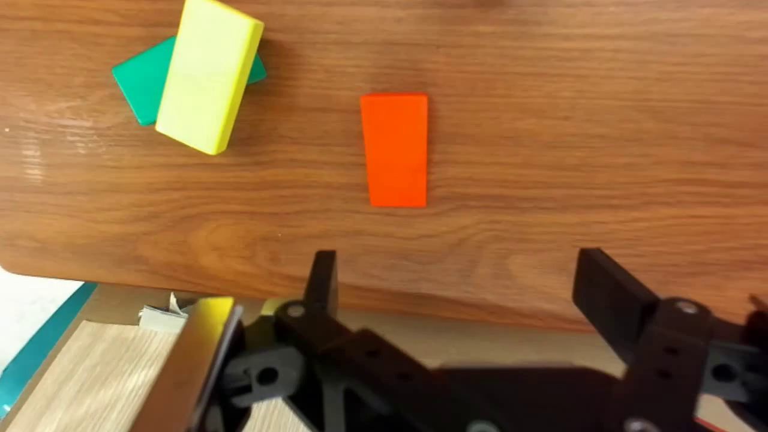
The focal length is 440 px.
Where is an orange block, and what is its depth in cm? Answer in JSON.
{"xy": [396, 150], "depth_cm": 21.3}
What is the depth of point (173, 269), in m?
0.276
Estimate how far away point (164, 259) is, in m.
0.275
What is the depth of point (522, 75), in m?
0.209
